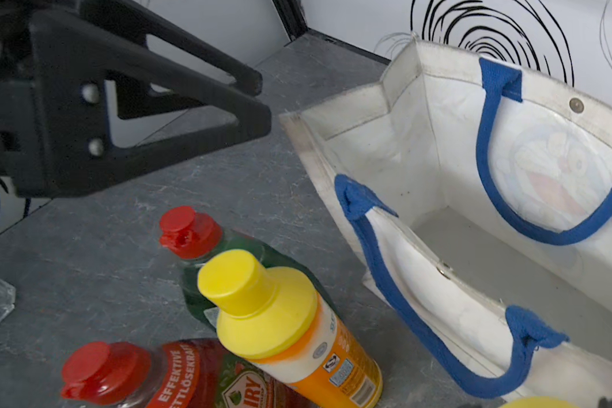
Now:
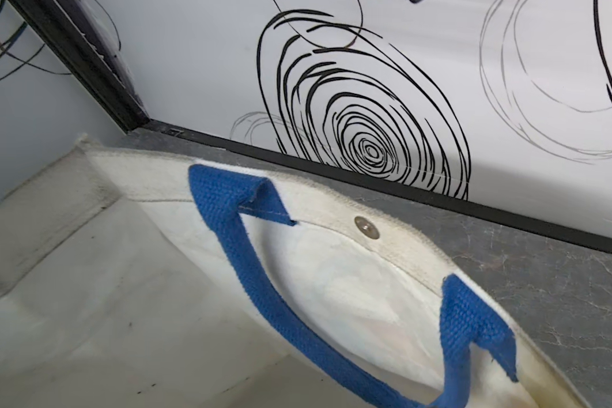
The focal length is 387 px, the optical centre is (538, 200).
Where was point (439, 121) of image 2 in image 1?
[555, 59]
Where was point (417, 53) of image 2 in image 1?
[553, 2]
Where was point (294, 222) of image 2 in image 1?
[522, 100]
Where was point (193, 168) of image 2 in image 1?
[481, 59]
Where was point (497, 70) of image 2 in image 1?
out of view
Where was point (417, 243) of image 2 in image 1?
[610, 115]
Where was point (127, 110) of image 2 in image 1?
[295, 18]
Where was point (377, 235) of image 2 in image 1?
[581, 110]
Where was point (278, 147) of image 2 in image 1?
hidden
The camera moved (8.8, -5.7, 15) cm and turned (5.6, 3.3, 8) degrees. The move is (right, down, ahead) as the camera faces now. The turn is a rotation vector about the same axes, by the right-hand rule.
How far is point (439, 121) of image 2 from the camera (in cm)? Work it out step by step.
Same point in image 1: (555, 59)
Lens distortion: small, but non-square pixels can throw off triangulation
Depth ≈ 47.0 cm
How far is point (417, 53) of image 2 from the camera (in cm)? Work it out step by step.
Same point in image 1: (553, 2)
Lens distortion: small, but non-square pixels can throw off triangulation
Depth ≈ 42.1 cm
